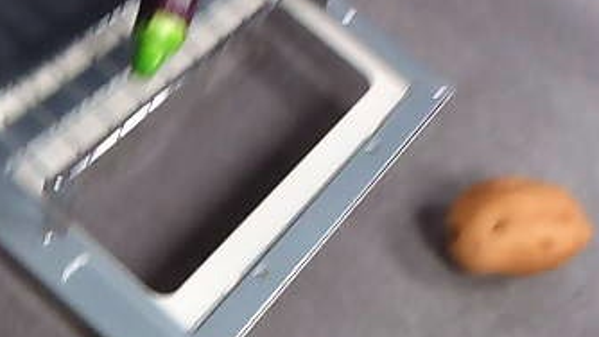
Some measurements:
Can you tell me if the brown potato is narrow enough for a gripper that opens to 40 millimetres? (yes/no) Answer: No.
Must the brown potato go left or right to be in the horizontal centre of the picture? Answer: left
